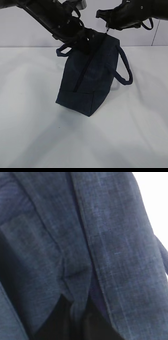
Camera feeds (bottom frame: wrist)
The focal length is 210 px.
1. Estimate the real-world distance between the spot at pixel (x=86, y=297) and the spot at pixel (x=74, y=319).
1.6 cm
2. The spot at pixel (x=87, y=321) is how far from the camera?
8.7 cm
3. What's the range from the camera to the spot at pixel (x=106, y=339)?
7.5 cm
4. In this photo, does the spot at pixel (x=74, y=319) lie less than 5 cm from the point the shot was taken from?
no
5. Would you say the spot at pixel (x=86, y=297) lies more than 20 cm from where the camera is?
no
